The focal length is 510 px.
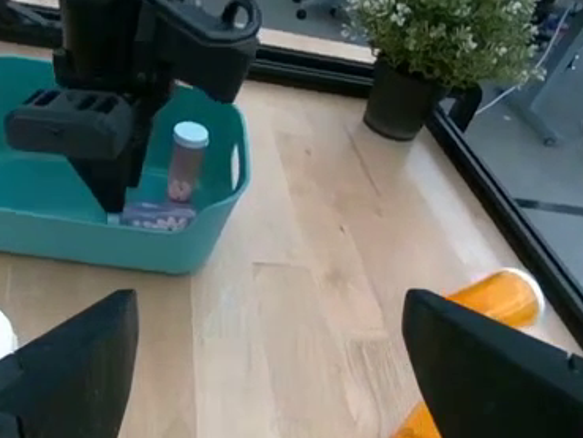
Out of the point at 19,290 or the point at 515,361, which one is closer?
the point at 515,361

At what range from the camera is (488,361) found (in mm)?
82

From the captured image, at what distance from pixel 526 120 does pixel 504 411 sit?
10.924 feet

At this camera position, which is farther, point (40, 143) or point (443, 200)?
point (443, 200)

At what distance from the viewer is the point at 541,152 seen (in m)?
2.847

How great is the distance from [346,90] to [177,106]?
0.309 metres

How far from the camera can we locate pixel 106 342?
0.081m

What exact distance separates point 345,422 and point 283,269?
122 mm

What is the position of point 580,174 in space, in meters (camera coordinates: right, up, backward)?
(1.428, 0.222, -2.772)

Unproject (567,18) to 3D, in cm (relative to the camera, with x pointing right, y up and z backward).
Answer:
(160.0, 117.8, -323.6)

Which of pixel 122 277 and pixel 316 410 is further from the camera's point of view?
pixel 122 277

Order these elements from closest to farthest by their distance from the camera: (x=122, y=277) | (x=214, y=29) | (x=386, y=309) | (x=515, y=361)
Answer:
(x=515, y=361) < (x=214, y=29) < (x=122, y=277) < (x=386, y=309)

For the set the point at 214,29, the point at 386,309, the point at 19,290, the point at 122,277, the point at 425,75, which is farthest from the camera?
the point at 425,75

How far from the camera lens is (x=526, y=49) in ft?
1.675

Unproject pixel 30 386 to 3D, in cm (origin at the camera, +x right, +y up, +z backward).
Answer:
(-3.3, -2.1, -6.1)

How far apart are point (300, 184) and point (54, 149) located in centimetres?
28.0

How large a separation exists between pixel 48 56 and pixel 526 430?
0.585 meters

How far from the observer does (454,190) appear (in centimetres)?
55.0

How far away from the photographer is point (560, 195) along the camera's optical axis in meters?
2.529

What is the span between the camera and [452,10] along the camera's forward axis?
46.9cm

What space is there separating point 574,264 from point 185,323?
2130 mm

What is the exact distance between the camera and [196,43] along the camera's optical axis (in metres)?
0.271

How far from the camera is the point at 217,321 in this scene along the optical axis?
33.1 centimetres
